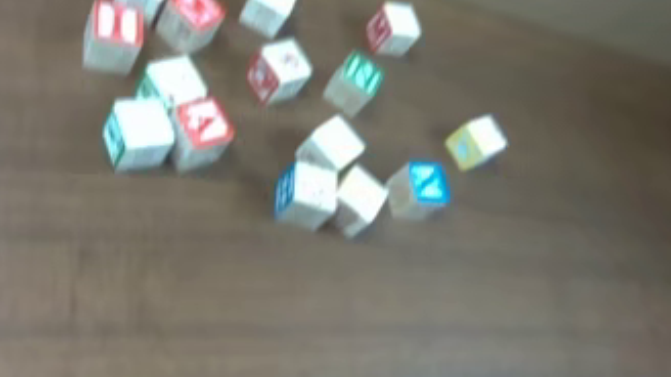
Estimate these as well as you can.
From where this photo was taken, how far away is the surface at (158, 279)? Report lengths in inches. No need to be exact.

15 inches

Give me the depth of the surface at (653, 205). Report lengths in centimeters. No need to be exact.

68 centimeters

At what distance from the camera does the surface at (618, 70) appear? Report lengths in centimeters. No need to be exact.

77 centimeters

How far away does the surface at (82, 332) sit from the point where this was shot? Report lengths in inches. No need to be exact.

13 inches

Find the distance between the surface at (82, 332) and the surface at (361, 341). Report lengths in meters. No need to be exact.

0.17 meters

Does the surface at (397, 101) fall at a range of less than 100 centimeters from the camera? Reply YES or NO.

YES

